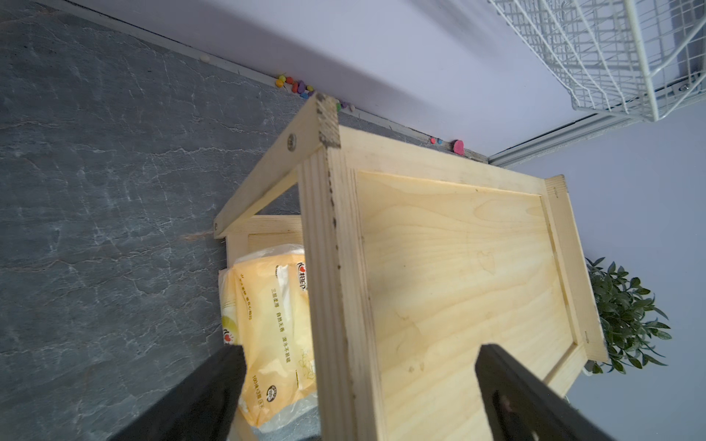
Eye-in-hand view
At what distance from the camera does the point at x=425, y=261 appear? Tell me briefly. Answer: The range from the camera to the point at x=425, y=261 is 4.9in.
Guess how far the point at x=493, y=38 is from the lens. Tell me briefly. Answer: The point at x=493, y=38 appears at a camera distance of 13.6in.
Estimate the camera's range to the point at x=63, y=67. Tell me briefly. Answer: The point at x=63, y=67 is at a depth of 8.5in.
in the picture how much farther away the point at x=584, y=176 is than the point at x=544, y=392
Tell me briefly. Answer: Depth-wise, the point at x=584, y=176 exceeds the point at x=544, y=392 by 21.1in.
